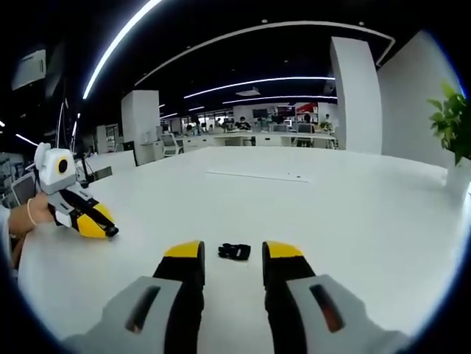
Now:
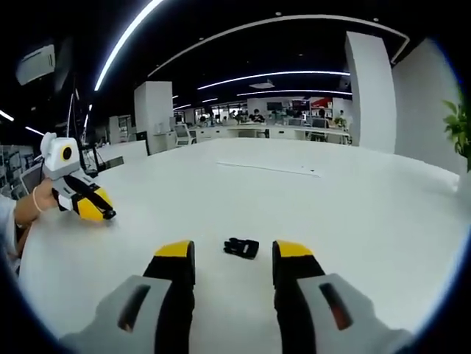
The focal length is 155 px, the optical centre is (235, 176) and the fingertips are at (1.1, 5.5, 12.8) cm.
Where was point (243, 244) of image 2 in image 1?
[235, 248]
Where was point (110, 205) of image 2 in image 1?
[111, 221]
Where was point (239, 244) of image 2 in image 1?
[232, 249]
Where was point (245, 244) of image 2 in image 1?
[238, 248]
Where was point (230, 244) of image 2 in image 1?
[224, 249]
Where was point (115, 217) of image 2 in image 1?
[118, 234]
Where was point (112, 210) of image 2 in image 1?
[114, 227]
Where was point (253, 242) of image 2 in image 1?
[245, 246]
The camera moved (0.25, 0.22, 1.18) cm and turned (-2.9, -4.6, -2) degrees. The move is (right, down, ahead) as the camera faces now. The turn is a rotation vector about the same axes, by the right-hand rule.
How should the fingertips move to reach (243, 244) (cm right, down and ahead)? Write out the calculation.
Match in image 1: (235, 248)
Lens distortion: small
With the camera's turn undone = (235, 248) rotated by (2.9, 4.6, 2) degrees = (245, 239)
Parallax in y = 239 - 244 = -5 px, too small to triangulate
Depth ≈ 13.4 cm
Right of the camera ≈ 0.7 cm
Down from the camera ≈ 6.2 cm
From the fingertips = (right, down, depth) - fingertips = (0.7, 6.2, 13.4) - (1.1, 5.5, 12.8) = (-0.4, 0.7, 0.6) cm
Between the fingers? maybe
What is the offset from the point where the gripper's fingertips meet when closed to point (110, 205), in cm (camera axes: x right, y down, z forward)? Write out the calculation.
Match in image 1: (111, 221)
Lens distortion: too large to triangulate
Depth ≈ 17.4 cm
Right of the camera ≈ -18.8 cm
Down from the camera ≈ 4.3 cm
From the fingertips = (right, down, depth) - fingertips = (-18.8, 4.3, 17.4) - (1.1, 5.5, 12.8) = (-19.9, -1.2, 4.6) cm
Between the fingers? no
